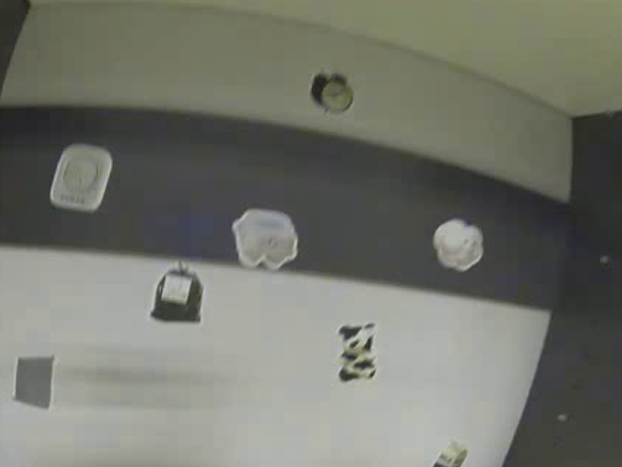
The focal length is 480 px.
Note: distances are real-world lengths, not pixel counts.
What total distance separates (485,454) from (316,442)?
0.633ft

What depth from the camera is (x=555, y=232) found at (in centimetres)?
42.5

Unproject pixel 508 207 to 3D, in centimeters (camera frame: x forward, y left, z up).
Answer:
(40.6, -18.0, 3.6)

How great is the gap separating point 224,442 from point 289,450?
57 millimetres

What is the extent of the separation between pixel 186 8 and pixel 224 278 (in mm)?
243

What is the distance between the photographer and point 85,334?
30.5cm

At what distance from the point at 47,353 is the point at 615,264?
483 millimetres

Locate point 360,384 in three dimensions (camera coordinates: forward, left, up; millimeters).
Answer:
(372, -44, -140)

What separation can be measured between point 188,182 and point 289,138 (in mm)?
82

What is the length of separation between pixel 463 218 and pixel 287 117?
172 mm

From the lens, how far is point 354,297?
1.202 feet

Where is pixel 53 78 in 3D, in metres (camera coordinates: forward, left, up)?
(0.291, 0.175, 0.141)

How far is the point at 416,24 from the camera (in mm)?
341

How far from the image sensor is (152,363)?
1.056ft

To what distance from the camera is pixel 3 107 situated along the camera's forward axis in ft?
0.922

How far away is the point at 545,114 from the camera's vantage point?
1.376ft

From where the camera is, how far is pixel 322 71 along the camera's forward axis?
1.147ft

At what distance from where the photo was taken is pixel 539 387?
414 mm
